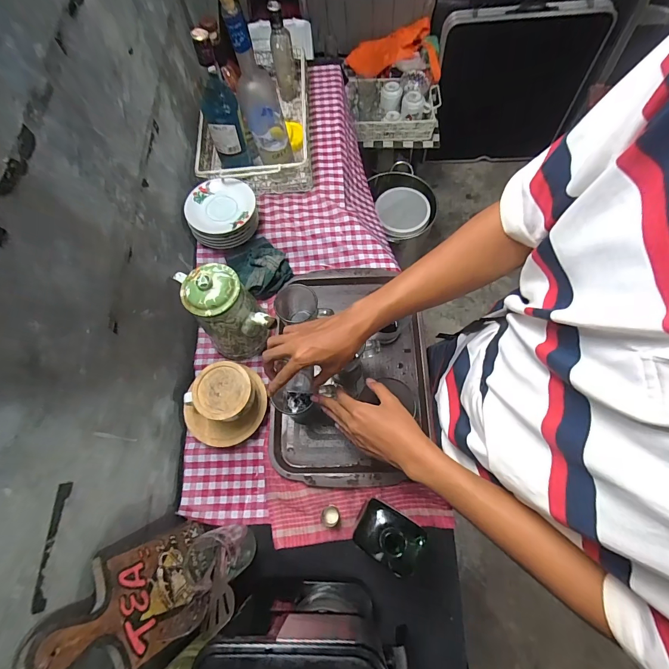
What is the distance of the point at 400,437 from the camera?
426 millimetres

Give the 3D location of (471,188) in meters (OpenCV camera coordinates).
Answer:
(0.679, -0.727, 1.740)

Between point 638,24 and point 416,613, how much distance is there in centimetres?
190.3

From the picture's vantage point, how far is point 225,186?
2.533 feet

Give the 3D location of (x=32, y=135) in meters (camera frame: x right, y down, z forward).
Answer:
(-0.343, -0.226, 0.398)

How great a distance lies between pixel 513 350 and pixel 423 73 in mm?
1450

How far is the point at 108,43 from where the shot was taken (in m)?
0.544

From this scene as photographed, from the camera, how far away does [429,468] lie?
39.5 centimetres

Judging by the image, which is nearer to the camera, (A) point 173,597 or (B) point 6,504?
(B) point 6,504

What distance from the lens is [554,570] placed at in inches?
12.29

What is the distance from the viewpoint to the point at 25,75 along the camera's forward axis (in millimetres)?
392

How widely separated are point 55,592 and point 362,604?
0.401 meters

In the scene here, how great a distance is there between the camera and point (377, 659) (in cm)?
34.4

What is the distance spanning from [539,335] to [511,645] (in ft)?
4.205

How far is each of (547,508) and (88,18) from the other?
2.699 feet

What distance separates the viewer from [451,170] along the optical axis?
1.862 metres

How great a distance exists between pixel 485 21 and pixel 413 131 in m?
0.512

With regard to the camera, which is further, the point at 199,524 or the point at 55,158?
the point at 199,524

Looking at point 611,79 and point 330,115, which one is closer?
point 330,115

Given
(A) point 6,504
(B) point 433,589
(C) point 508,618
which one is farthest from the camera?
(C) point 508,618

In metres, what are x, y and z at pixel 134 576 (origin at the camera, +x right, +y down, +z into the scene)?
(-0.268, 0.324, 0.469)

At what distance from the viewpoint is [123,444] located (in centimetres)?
52.6

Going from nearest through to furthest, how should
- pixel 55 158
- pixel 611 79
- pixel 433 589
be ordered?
pixel 55 158
pixel 433 589
pixel 611 79
